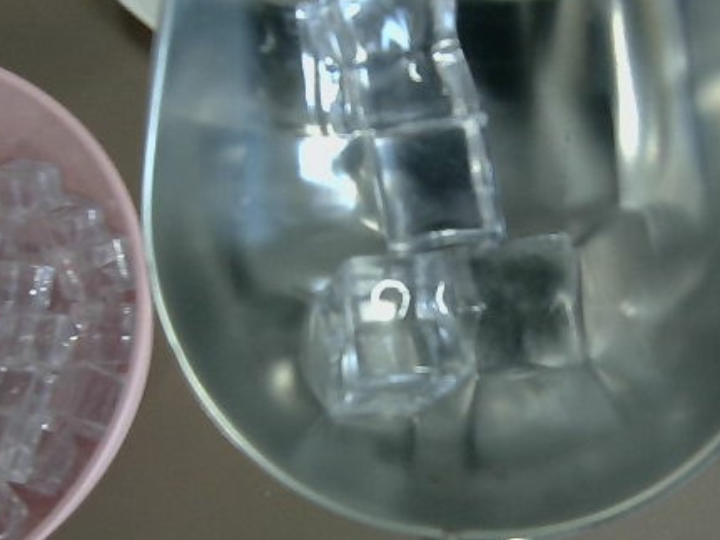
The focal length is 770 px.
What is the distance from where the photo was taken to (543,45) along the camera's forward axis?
165 millimetres

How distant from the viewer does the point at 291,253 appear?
0.516 feet

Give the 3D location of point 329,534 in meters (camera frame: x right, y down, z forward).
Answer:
(-0.013, 0.115, 0.334)

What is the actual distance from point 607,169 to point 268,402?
0.283 ft

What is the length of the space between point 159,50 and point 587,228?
0.092 meters

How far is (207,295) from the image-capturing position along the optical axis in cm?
14.7

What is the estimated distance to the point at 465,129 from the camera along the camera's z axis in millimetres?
150

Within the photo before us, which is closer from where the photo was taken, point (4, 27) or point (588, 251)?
point (588, 251)

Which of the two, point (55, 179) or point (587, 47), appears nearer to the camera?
point (587, 47)

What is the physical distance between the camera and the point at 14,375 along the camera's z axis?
0.302 metres

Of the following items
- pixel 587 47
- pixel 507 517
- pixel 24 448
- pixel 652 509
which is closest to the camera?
pixel 507 517

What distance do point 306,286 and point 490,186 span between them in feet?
0.135

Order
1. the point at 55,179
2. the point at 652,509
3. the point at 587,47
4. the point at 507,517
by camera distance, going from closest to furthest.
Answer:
the point at 507,517
the point at 587,47
the point at 55,179
the point at 652,509

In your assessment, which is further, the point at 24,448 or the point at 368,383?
the point at 24,448

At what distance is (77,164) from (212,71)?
0.168m

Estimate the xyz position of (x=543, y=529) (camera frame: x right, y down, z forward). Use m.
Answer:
(0.028, 0.039, 0.114)

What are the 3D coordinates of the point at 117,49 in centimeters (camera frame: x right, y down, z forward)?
(-11.8, -10.8, 39.1)

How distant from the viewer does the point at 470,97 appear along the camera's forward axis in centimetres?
15.2

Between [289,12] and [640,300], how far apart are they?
0.302 ft

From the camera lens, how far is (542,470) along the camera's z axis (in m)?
0.132

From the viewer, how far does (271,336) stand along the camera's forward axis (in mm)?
149

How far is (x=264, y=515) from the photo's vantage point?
0.336m

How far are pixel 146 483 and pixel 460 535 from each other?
0.257m
